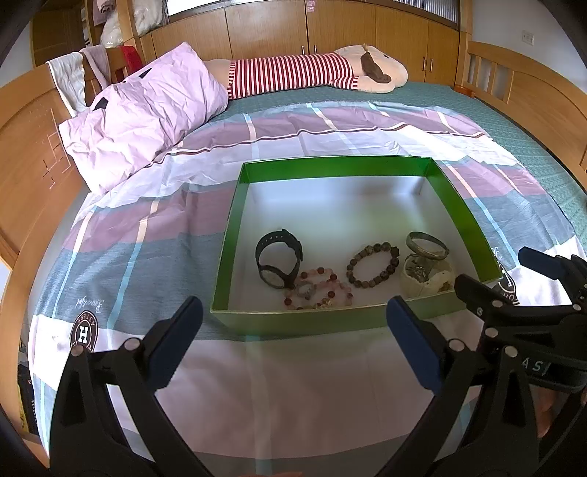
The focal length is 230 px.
How far apart, point to point, are the spot at [285, 155] and the spot at [365, 210]? Answer in mm. Tell me briefly. They're about 204 mm apart.
How far apart, point to point, are the spot at [119, 139] and the spot at [320, 87]? Answer in mm. Tell me briefly. They're about 775 mm apart.
How far apart, point to point, are the spot at [210, 356] and the spot at [200, 412]? Answer in mm. Tell me briefly. They're about 64 mm apart.
Guess how far the spot at [365, 210] is from the lens. Answer in mm. Tell me briefly. It's about 307 mm away.
How far is the spot at [320, 87] beyond the spot at [119, 139] as seen from the camera? Answer in mm. Tell me briefly. Just about 392 mm.
So how far away from us is the spot at [210, 356] in this picture? Answer in mm. Tell me briefly. Around 194 mm.
